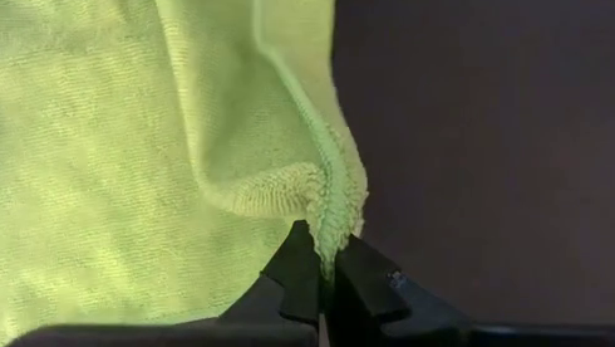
Q1. What's nearer the camera in this picture, the point at (x=567, y=275) or the point at (x=26, y=86)?
A1. The point at (x=26, y=86)

Q2. Estimate the distance from the camera to the point at (x=560, y=216). [centimetres]
A2. Roughly 22.4 centimeters

Q3. The point at (x=113, y=170) and the point at (x=567, y=275): distance? [centimetres]
A3. Roughly 23.9 centimeters

Q4. Can you tell if the point at (x=554, y=74) is more than 10 centimeters away from the camera? (Y/N)
A4. Y

